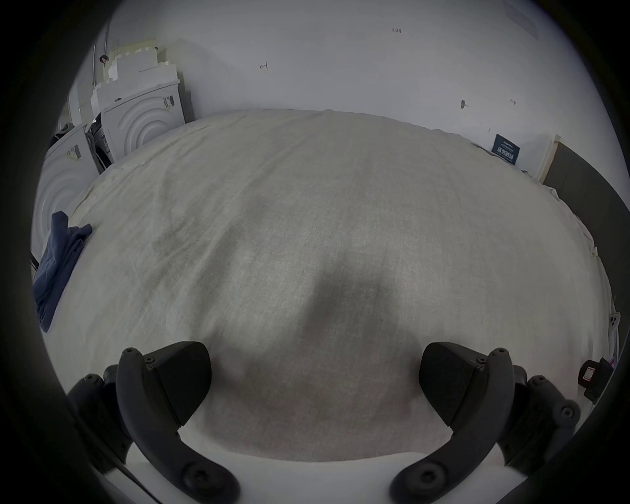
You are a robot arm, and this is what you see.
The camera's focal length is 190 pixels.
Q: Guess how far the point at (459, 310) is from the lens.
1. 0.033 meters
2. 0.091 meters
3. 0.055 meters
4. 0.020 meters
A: 2. 0.091 meters
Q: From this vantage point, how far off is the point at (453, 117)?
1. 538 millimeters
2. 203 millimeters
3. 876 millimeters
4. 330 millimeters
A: 1. 538 millimeters
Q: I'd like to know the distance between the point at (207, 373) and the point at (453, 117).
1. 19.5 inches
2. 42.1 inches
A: 2. 42.1 inches
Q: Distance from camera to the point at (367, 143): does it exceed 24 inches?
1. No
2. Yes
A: 1. No
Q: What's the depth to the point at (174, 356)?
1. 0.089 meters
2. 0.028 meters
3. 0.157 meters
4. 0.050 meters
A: 4. 0.050 meters
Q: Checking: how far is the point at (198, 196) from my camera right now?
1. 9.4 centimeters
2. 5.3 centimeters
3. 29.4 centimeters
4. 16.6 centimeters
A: 4. 16.6 centimeters
